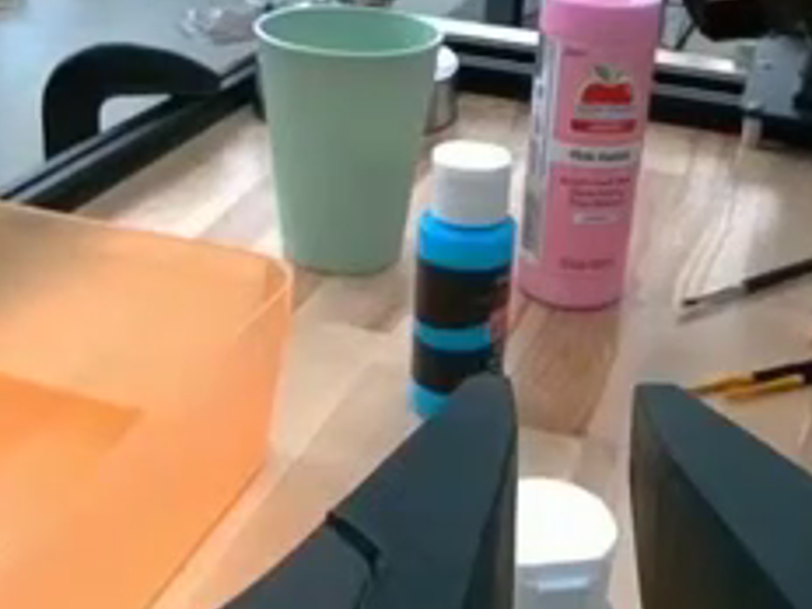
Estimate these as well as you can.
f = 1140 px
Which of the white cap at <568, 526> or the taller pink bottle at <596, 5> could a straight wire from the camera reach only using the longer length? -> the taller pink bottle
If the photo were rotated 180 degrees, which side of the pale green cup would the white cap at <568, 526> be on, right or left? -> left
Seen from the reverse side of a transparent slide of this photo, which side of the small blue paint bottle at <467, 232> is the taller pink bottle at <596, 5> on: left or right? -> left
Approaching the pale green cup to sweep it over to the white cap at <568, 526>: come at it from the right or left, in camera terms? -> left
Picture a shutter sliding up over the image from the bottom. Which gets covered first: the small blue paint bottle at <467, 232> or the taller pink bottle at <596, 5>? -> the small blue paint bottle
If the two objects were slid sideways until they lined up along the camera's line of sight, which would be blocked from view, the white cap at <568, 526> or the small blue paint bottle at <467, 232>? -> the small blue paint bottle
